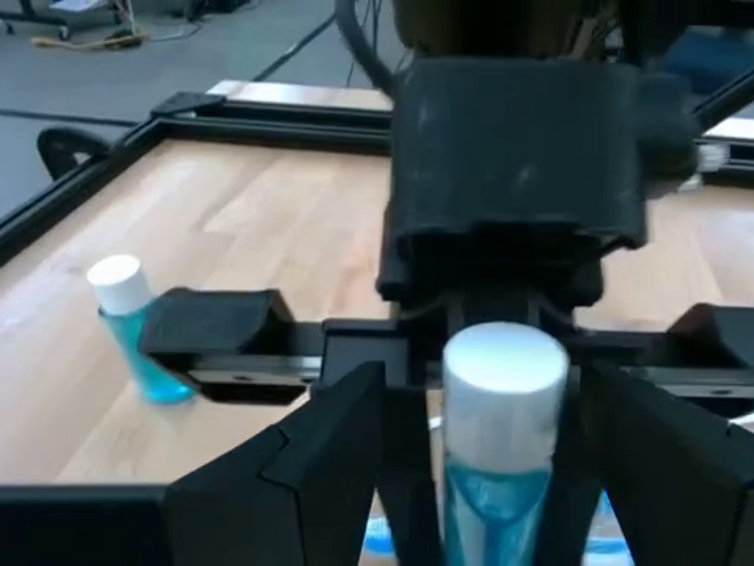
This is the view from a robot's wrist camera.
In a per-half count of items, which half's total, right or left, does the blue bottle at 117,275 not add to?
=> right
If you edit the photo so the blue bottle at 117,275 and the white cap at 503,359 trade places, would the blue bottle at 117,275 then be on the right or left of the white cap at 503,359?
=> right
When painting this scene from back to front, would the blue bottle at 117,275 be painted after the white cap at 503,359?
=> no
